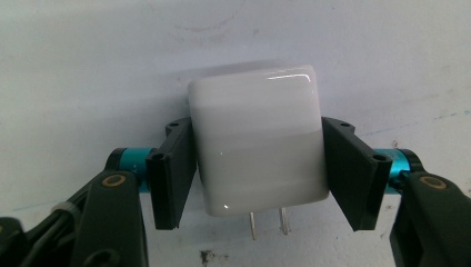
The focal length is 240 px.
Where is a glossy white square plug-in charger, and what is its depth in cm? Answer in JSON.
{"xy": [256, 111], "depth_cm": 8.7}
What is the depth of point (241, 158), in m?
0.088
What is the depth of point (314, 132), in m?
0.079
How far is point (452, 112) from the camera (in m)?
0.113
